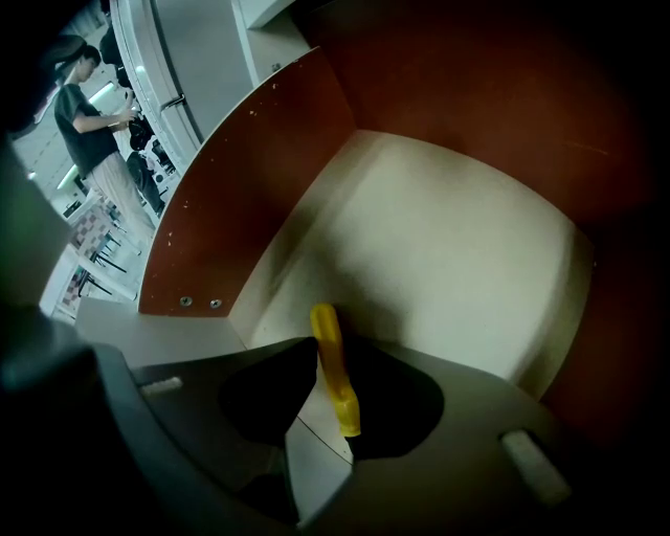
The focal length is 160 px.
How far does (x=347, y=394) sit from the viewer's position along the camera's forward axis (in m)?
0.10

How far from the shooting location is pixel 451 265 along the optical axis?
92mm

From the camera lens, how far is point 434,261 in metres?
0.10

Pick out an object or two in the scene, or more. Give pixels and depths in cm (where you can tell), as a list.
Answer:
- drawer [462,241]
- screwdriver [333,372]: 10.0 cm

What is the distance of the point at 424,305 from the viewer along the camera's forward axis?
0.10 meters

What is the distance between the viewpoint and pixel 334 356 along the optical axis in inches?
4.00

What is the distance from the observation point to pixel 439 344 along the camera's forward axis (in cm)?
8.8

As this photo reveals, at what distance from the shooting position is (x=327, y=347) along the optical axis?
0.10m

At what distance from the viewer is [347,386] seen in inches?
3.88
